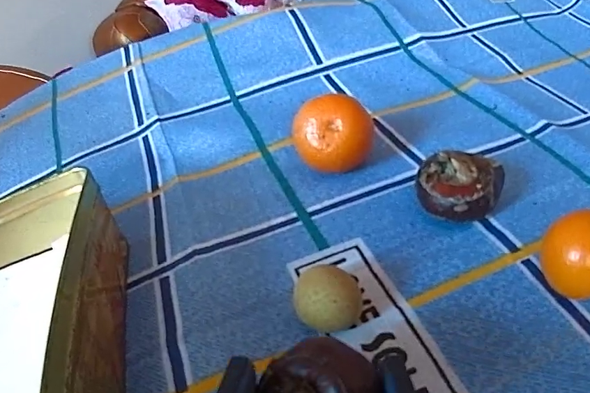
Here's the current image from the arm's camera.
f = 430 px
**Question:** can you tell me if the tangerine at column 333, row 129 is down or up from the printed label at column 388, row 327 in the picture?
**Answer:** up

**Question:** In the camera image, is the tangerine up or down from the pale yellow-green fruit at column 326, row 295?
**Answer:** up

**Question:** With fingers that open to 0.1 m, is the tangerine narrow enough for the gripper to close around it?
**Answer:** yes

